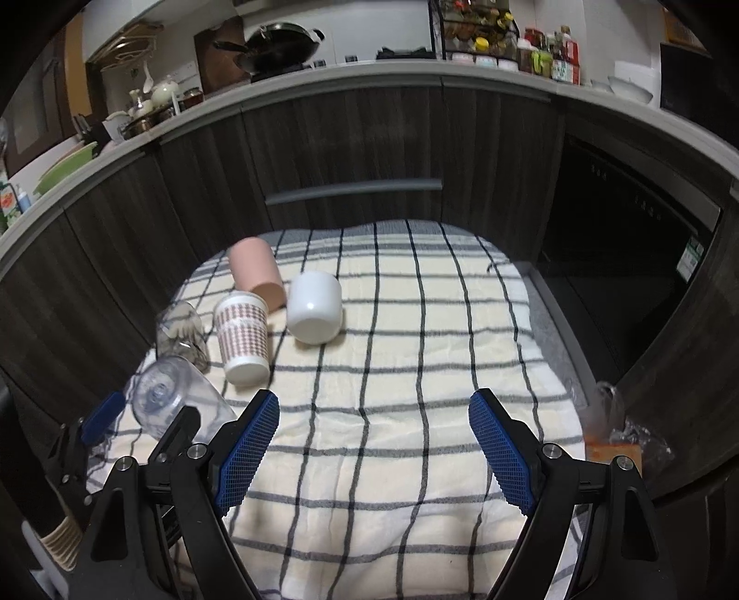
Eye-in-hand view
breadth of the white cup located at 314,298 ... 6.3 cm
larger camera distance the pink cup located at 255,272 or the white cup located at 314,298 ... The pink cup
the checked cloth located at 373,495 depth estimate ... 21.5 cm
distance the checked cloth located at 373,495 to the white cup located at 314,298 ... 21.2 cm
